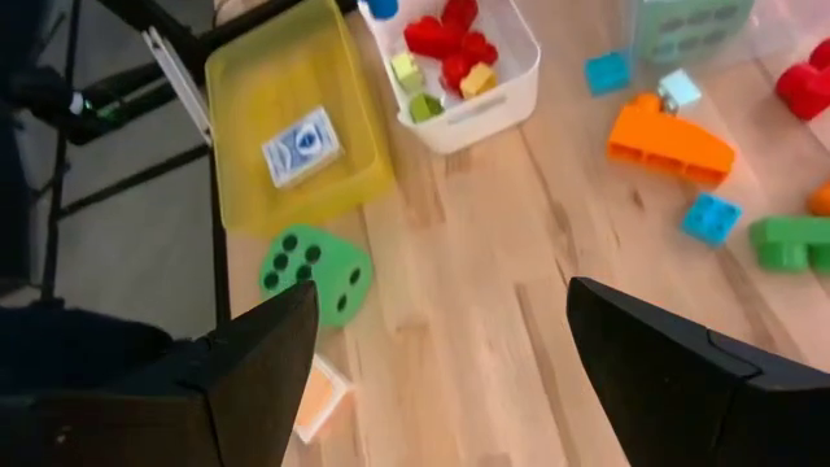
- If the small blue block located at (713,215) and the green die located at (309,254) traded places, would the green die located at (309,254) then be on the left or right of the small blue block located at (713,215) in the photo?
= right
- Suppose the picture is shown in a mirror. Does the small blue block located at (713,215) then appear on the right?
= no
- Swiping the green die located at (309,254) away from the gripper: left or right, from the camera's view?
= left
